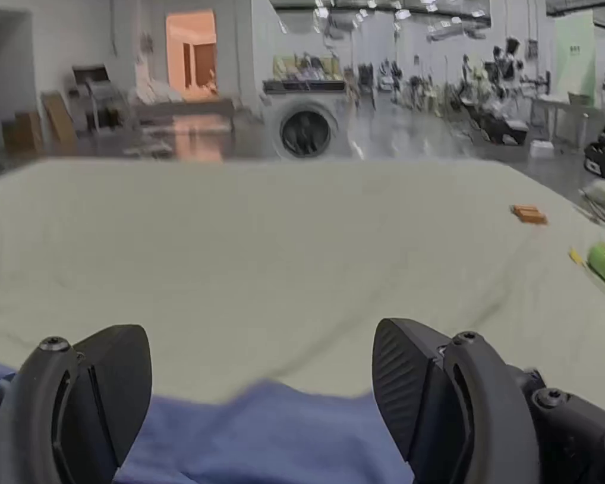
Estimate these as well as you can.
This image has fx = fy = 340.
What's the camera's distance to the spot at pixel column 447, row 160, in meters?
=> 1.190m.
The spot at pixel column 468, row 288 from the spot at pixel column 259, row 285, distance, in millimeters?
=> 335mm.
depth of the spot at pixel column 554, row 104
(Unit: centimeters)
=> 391.4cm.
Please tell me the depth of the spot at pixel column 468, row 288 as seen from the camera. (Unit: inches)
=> 20.1in.
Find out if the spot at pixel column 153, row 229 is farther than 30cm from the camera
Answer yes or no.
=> Yes.
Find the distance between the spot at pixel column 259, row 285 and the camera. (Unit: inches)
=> 21.1in.
